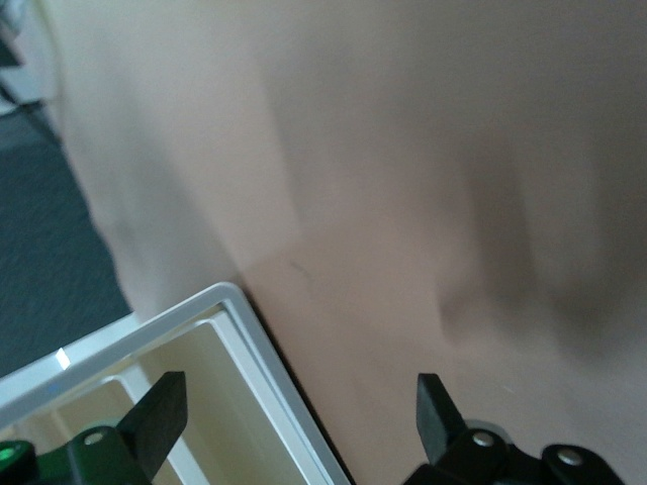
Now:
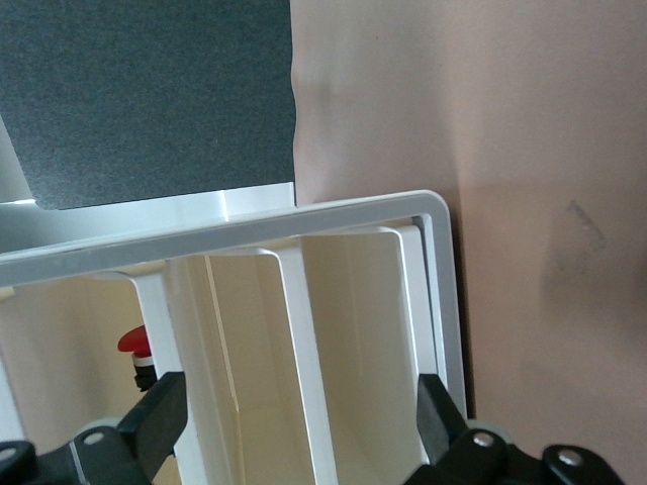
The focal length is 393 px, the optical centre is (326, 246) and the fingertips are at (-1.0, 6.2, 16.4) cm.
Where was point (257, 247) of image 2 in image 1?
[101, 377]
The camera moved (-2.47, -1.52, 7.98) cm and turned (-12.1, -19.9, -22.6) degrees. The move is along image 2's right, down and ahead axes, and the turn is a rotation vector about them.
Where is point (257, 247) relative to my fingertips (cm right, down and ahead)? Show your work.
In image 1: (101, 377)
Lens distortion: small
With the camera's turn undone = (101, 377) rotated by (12.1, 19.9, 22.6) degrees = (246, 224)
Parallax in y = 224 - 247 = -23 px
Pixels from centre = 224 - 246 = -22 px
Depth = (focal length * move down - pixels from centre * move ahead) / parallax = (393 * (-1.52) - (-22) * 7.98) / (-23) = (-597.36 - (-175.56)) / (-23) = -421.8 / (-23) = 18.3 cm
Right of the camera = (x - centre x) * depth / focal length = (257 - 326) * 18.3 / 393 = -3.2 cm
Down from the camera = (y - centre y) * depth / focal length = (247 - 246) * 18.3 / 393 = 0.0 cm
From the fingertips = (right, down, depth) - fingertips = (-3.2, 0.0, 18.3) - (-1.0, 6.2, 16.4) = (-2.2, -6.2, 1.9) cm
Between the fingers? no
